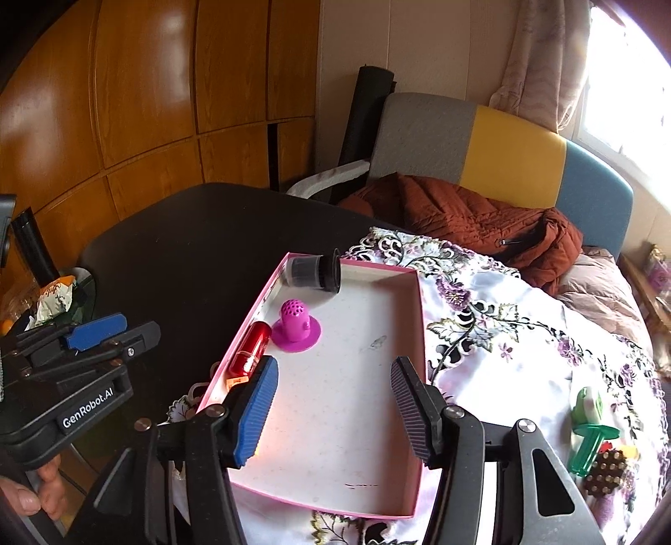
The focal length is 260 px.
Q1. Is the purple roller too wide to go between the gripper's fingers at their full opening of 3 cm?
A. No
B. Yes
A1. B. Yes

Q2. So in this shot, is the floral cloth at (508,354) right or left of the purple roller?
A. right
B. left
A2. A. right

